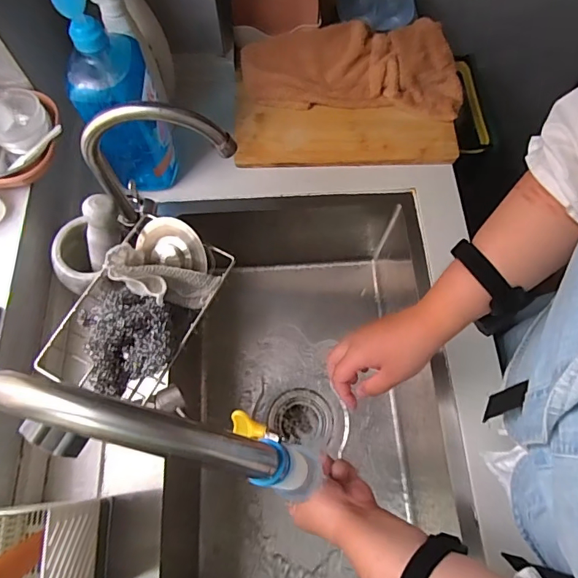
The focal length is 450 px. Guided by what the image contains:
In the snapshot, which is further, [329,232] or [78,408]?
[329,232]

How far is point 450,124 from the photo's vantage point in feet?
2.419

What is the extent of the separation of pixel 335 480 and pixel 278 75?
2.024 feet

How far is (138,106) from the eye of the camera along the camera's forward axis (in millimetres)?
426

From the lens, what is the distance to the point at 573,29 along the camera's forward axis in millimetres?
1009

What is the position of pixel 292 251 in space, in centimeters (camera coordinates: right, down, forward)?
(0.7, -7.1, 83.2)

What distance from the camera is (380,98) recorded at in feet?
2.455

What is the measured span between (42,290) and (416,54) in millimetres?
688

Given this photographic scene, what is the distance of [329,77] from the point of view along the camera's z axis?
2.510 ft

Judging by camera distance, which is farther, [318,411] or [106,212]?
[318,411]

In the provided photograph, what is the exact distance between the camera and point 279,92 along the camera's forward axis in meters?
0.739

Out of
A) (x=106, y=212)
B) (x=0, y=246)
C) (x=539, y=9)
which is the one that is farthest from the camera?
(x=539, y=9)

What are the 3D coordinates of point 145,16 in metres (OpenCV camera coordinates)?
(-0.205, -0.390, 0.636)

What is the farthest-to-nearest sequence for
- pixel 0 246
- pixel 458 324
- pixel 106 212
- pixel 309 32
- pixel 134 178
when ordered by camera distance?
pixel 309 32 → pixel 134 178 → pixel 0 246 → pixel 106 212 → pixel 458 324

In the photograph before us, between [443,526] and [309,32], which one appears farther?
[309,32]

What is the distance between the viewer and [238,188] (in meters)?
0.714

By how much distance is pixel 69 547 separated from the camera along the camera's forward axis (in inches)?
17.05

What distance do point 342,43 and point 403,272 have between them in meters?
0.430

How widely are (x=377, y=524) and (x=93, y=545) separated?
11.53 inches

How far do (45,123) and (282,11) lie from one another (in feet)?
1.426

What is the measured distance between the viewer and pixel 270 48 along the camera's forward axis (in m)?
0.757

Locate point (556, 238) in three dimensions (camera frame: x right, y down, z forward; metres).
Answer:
(0.247, -0.046, 0.405)

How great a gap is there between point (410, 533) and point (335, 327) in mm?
438
